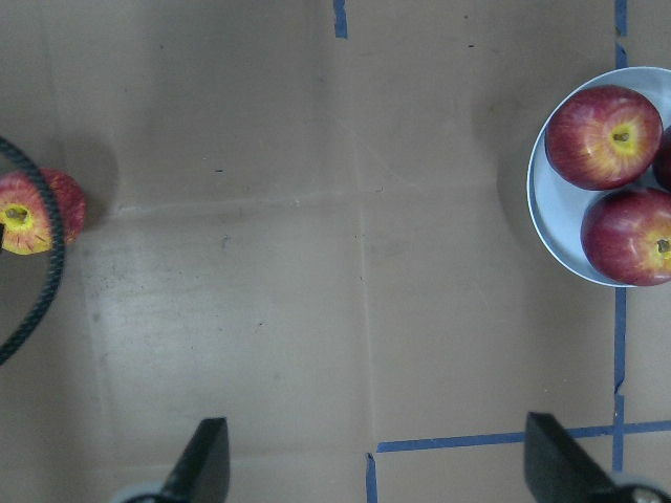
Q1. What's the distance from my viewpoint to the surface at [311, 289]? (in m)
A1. 0.439

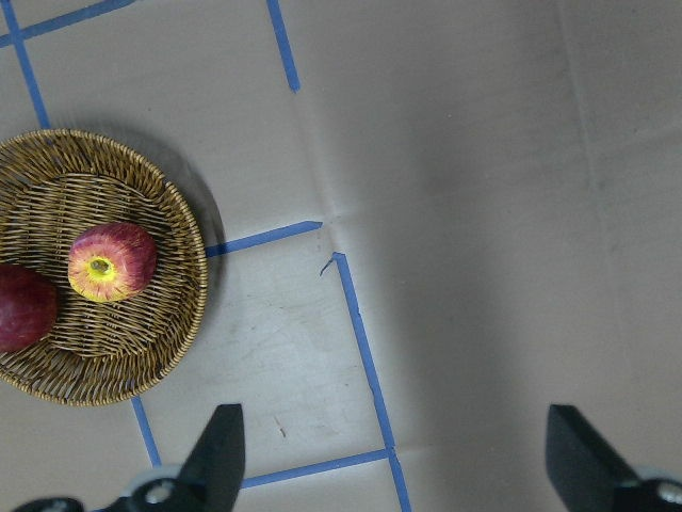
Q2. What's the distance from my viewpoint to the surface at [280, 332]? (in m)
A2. 0.475

